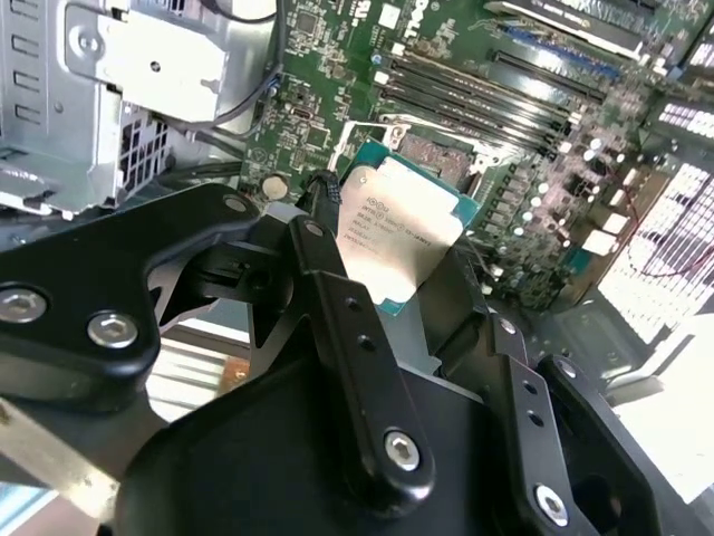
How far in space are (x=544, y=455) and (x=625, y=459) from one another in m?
0.026

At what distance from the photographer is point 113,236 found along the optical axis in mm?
82

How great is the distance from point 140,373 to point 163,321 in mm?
36

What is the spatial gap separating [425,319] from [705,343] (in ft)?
0.737

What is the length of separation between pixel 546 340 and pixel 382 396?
33.3 cm

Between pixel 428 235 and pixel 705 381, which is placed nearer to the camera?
pixel 428 235

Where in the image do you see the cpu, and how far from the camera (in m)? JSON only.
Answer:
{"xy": [404, 229], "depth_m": 0.152}

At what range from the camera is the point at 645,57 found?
265 mm

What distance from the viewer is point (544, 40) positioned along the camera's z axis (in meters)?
0.298

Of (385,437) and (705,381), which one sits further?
(705,381)

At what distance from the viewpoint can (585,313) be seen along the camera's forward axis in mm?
351

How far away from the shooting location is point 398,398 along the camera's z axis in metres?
0.073

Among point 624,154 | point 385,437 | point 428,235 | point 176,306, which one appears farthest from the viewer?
point 624,154

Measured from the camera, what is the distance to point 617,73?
32.0 cm

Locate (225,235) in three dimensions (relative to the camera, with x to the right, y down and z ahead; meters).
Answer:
(-0.029, -0.007, 0.100)

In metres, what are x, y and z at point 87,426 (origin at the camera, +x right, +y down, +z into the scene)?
(-0.038, 0.023, 0.062)

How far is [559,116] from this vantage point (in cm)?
33.2

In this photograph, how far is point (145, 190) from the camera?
0.352m
